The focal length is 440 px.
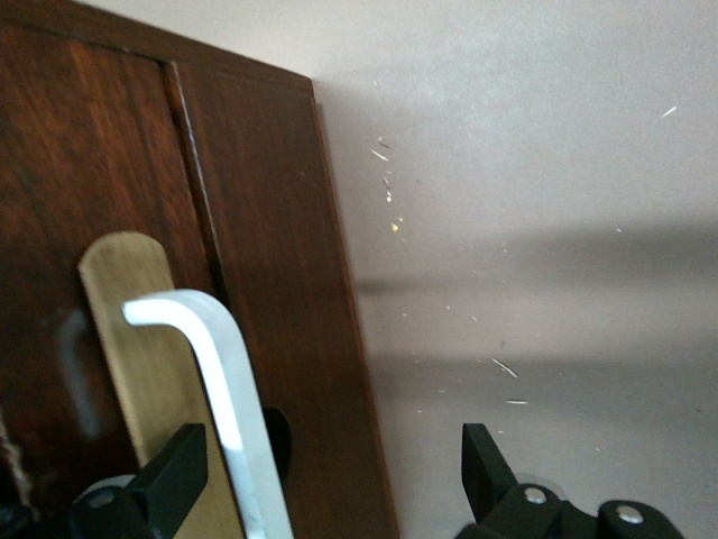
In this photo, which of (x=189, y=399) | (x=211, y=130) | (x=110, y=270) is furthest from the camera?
(x=211, y=130)

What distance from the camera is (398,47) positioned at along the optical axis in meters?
0.234

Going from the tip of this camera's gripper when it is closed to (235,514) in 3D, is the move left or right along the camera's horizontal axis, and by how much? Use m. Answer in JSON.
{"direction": "left", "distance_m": 0.037}

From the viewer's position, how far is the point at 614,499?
247 millimetres

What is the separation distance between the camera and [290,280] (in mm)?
215

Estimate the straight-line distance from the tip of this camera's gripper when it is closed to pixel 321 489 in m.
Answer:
0.078

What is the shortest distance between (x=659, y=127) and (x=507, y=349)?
0.133 meters

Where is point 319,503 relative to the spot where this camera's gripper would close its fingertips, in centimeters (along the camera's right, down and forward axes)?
(-1.2, 5.5, 5.6)

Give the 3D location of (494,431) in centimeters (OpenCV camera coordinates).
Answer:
(8.1, 9.6, 26.6)

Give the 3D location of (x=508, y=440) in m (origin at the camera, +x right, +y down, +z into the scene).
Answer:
(0.089, 0.101, 0.264)

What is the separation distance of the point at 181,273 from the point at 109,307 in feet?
0.102

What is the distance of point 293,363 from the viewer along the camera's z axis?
0.212 m

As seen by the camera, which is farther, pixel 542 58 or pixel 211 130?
pixel 542 58

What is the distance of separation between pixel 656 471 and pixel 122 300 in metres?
0.273

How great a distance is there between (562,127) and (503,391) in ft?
0.490

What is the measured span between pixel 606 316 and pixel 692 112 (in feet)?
0.333

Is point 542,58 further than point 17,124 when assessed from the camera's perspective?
Yes

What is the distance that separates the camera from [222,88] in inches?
7.20

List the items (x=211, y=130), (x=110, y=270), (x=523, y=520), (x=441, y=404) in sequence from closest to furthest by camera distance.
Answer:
1. (x=523, y=520)
2. (x=110, y=270)
3. (x=211, y=130)
4. (x=441, y=404)

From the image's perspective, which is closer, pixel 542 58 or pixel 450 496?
pixel 542 58

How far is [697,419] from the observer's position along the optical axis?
8.70 inches

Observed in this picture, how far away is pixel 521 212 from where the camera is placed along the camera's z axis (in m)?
0.230

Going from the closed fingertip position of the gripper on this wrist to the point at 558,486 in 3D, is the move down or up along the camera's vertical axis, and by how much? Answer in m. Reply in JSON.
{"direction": "down", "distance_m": 0.065}

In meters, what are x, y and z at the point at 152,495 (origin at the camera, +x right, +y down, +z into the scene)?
(-0.056, 0.059, 0.115)

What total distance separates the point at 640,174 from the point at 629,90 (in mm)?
39

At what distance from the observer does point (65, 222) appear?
119mm

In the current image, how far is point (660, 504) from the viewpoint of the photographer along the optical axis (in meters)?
0.238
